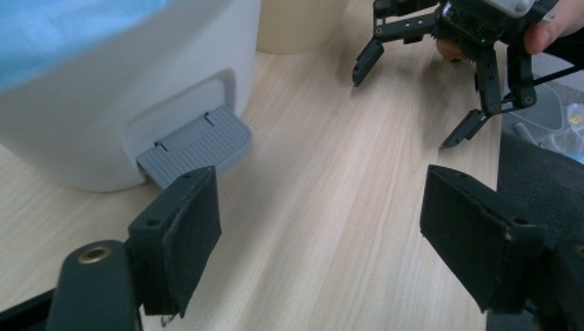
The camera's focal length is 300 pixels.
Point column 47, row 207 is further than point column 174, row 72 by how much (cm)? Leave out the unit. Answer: 4.2
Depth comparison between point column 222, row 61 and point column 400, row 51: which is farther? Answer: point column 400, row 51
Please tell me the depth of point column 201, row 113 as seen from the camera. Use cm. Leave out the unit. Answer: 20.0
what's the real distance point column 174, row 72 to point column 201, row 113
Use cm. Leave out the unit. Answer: 5.7
